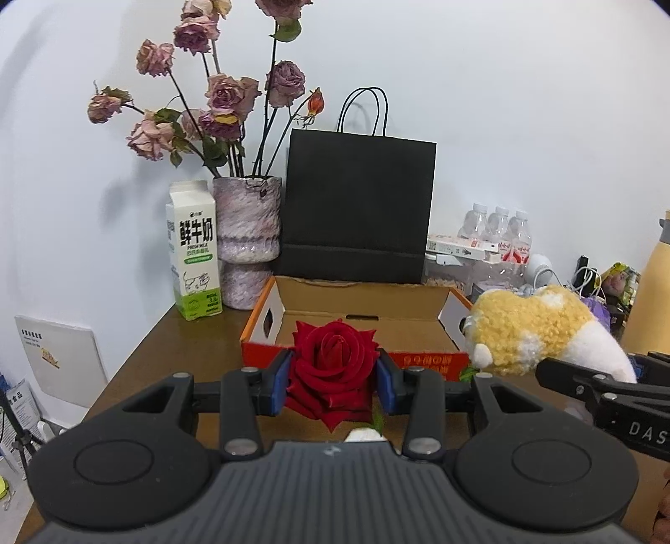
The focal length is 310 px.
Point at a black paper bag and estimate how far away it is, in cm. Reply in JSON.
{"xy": [356, 199], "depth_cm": 51.2}
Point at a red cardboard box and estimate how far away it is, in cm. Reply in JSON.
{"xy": [415, 322], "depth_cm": 55.9}
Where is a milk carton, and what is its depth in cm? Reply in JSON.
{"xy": [191, 216], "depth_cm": 45.2}
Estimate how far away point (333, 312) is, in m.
0.556
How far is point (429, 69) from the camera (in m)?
0.533
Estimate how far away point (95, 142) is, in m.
0.523
